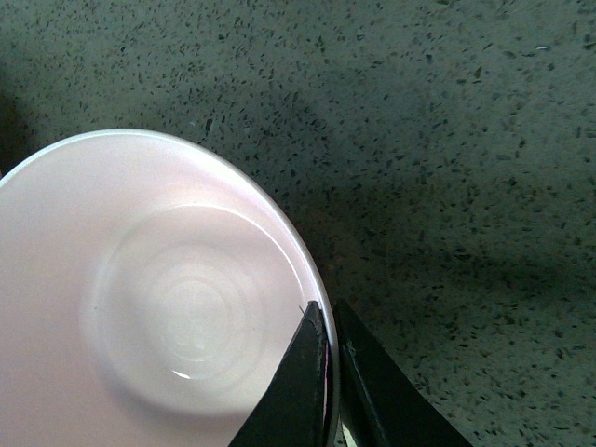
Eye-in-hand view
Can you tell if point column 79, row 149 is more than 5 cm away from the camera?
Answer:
yep
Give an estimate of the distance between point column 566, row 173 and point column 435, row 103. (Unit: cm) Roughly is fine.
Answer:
about 5 cm
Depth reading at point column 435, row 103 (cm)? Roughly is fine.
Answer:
about 13 cm
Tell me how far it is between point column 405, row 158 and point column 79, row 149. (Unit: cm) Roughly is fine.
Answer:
about 11 cm
